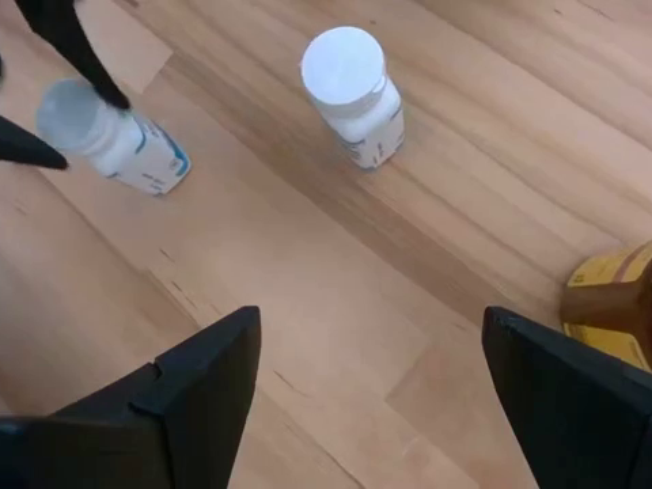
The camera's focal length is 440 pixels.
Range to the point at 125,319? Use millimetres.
~304 mm.
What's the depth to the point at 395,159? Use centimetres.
~28 cm.
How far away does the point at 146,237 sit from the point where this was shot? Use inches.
~12 in.
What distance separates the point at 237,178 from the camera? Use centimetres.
~30 cm.
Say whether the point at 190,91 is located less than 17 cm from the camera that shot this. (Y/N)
N.
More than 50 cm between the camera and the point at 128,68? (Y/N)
N.
